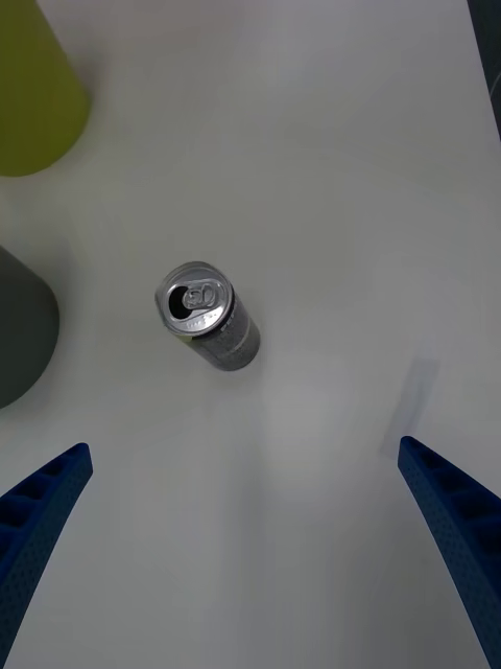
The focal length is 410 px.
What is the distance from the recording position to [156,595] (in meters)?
0.317

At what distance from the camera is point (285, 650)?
289 mm

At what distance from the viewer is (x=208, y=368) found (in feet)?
1.182

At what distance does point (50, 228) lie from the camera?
1.461ft

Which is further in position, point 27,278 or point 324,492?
point 27,278

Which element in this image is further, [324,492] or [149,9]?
[149,9]

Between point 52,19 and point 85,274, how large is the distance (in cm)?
40.1

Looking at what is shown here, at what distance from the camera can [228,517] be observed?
1.057 feet

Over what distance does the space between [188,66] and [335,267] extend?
1.020 feet

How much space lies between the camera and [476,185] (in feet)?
1.175

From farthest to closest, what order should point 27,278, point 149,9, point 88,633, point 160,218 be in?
1. point 149,9
2. point 160,218
3. point 27,278
4. point 88,633

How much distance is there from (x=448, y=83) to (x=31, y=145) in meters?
0.435

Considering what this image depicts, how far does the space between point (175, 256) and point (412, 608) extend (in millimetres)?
345

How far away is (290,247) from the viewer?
1.239 ft

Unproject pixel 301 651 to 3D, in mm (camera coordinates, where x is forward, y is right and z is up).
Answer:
(287, 37, -222)

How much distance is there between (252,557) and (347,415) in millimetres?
130

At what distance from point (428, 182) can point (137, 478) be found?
365 mm

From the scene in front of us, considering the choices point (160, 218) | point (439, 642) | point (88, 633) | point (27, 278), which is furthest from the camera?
point (160, 218)

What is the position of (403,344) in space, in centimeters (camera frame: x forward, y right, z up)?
(33.2, 12.5, -0.6)

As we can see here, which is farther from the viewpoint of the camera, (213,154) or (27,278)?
(213,154)

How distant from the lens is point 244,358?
33.5 centimetres

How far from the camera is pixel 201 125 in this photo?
44.2 cm

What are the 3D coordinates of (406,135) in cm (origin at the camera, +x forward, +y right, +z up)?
(38.7, 14.9, 19.1)
